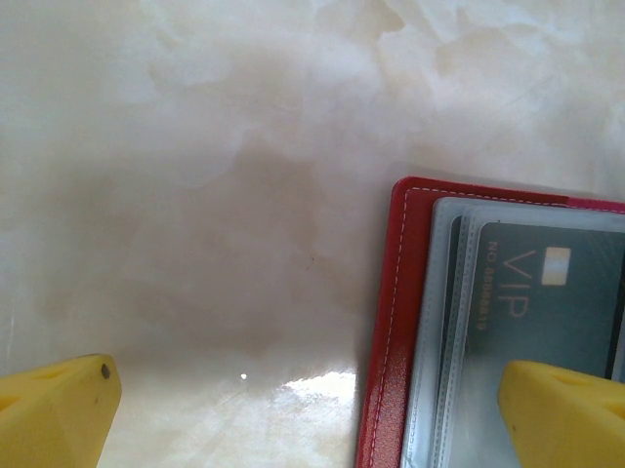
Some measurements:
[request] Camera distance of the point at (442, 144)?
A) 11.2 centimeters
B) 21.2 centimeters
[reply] A)
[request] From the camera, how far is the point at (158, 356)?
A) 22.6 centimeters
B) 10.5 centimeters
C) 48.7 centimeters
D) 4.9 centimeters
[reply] B)
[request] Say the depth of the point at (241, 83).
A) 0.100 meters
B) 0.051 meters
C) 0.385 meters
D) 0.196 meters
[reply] A)
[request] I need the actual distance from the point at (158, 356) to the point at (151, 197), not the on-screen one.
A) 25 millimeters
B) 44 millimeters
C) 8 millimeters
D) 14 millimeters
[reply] B)
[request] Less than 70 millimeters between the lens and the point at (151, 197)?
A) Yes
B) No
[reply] B)
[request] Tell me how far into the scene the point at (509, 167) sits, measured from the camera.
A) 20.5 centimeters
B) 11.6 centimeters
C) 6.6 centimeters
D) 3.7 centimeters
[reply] B)
